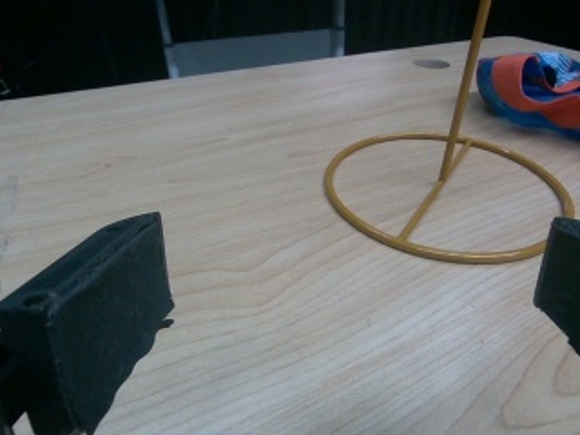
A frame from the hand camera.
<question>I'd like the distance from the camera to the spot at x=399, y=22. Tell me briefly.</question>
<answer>The spot at x=399, y=22 sits 233.3 centimeters from the camera.</answer>
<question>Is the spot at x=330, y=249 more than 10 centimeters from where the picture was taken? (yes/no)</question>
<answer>yes</answer>
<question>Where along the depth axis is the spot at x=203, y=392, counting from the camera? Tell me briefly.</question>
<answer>The spot at x=203, y=392 lies at roughly 15.1 centimeters from the camera.</answer>
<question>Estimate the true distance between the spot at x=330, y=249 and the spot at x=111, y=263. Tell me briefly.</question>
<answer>Measured point to point, the spot at x=330, y=249 and the spot at x=111, y=263 are 15.5 centimeters apart.</answer>
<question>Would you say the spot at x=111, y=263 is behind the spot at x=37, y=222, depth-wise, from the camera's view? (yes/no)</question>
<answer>no</answer>
